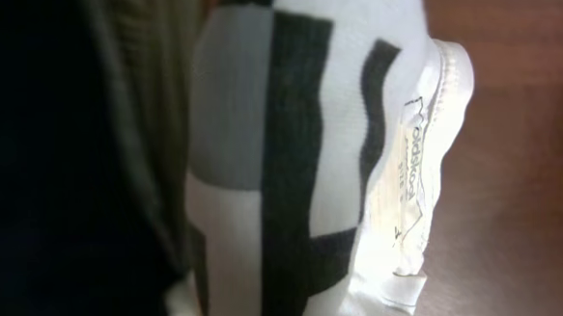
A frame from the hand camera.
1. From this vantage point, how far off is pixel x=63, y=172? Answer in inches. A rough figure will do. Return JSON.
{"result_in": 7}
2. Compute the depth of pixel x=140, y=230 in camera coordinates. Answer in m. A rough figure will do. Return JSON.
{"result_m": 0.20}
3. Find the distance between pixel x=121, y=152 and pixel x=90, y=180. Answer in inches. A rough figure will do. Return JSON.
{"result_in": 1}
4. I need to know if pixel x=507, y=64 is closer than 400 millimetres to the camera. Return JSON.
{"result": true}
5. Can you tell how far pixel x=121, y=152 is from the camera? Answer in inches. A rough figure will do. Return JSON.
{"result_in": 8}
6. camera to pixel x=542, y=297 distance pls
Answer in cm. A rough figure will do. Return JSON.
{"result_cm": 28}
